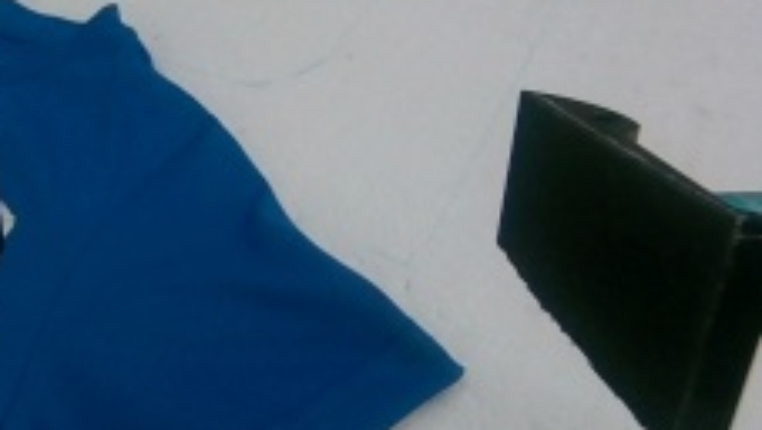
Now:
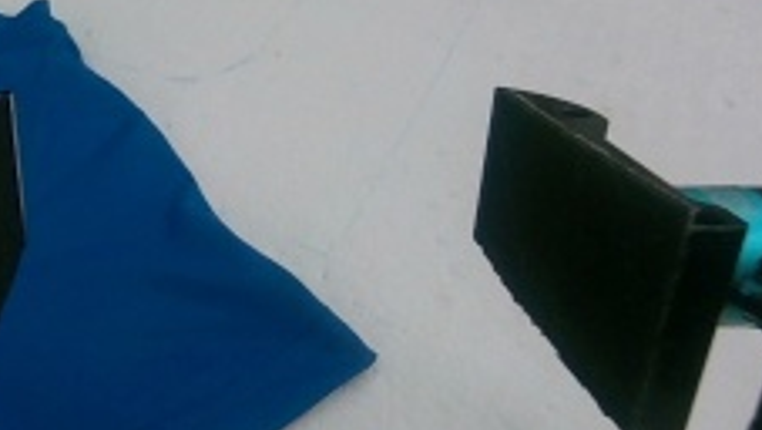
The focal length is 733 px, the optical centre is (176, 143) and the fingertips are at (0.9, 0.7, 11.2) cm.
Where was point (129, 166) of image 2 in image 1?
[202, 173]
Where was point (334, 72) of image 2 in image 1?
[409, 74]
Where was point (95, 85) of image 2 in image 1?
[167, 91]
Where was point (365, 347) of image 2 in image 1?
[451, 360]
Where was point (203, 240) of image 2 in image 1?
[278, 249]
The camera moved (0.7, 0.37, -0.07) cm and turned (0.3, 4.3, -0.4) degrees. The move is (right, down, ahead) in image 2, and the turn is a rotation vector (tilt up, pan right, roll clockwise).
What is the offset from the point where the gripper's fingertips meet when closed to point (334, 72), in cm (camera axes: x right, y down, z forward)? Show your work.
Same point in image 1: (409, 74)
Lens distortion: small, but the shift is too small to rely on once the turn is undone
Estimated depth ≈ 29.9 cm
Right of the camera = (x - centre x) * depth / focal length = (334 - 176) * 29.9 / 733 = 6.4 cm
Down from the camera = (y - centre y) * depth / focal length = (72 - 143) * 29.9 / 733 = -2.9 cm
Offset = (right, down, depth) - fingertips = (6.4, -2.9, 29.9) - (0.9, 0.7, 11.2) = (5.5, -3.6, 18.7) cm
Between the fingers? no
